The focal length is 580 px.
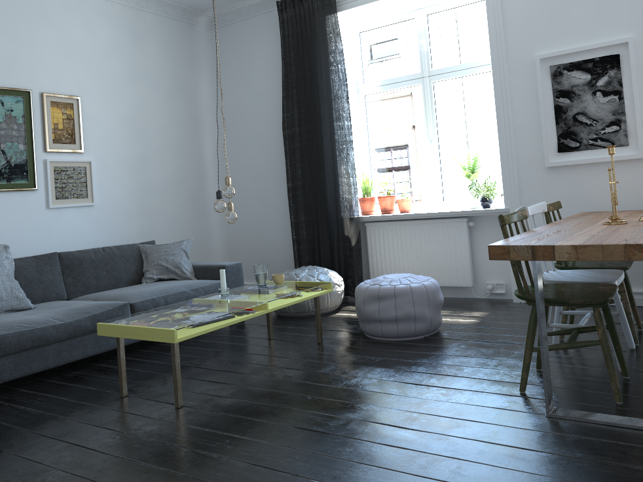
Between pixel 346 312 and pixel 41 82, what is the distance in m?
3.19

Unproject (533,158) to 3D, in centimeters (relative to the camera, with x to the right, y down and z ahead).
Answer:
(170, -66, 459)

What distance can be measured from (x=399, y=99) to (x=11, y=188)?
11.7 feet

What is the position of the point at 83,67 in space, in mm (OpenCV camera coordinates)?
(-2122, -1543, 4989)

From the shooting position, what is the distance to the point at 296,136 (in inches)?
222

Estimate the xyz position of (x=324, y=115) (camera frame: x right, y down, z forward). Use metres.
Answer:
(0.03, -1.20, 5.45)

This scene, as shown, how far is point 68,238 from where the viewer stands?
16.1 feet

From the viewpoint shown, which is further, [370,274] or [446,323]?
[370,274]

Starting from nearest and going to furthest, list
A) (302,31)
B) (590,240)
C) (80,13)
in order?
(590,240)
(80,13)
(302,31)

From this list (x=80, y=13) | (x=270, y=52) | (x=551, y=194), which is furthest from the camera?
(x=270, y=52)

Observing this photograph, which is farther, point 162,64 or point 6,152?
point 162,64

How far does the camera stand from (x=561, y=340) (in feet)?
11.7

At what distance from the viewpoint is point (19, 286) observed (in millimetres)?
3947

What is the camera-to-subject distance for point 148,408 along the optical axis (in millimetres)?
2959

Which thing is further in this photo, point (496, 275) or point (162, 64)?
point (162, 64)

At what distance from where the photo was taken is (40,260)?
14.1ft

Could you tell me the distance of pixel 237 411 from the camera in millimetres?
2807

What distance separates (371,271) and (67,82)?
3218 mm

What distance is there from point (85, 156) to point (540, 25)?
13.1 feet

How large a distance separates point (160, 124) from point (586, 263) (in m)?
4.10

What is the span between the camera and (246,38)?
239 inches

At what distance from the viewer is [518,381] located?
9.57 ft

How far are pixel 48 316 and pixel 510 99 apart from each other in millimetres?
3746
